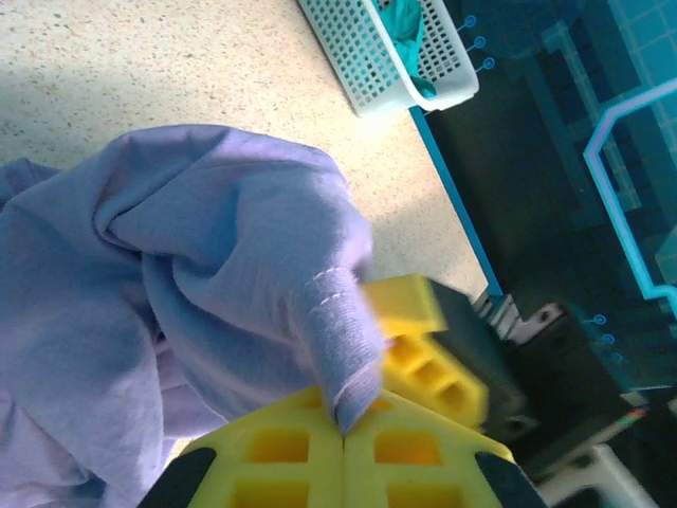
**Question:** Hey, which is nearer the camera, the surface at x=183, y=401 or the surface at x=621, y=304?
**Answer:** The surface at x=183, y=401

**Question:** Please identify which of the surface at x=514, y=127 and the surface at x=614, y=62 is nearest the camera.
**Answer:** The surface at x=614, y=62

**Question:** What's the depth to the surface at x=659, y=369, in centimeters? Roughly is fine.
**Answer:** ~65 cm

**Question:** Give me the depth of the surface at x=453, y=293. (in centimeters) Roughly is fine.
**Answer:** ~17 cm

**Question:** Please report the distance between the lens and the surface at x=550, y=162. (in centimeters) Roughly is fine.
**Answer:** ~65 cm

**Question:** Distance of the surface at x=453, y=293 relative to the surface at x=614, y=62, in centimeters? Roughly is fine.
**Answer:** ~60 cm

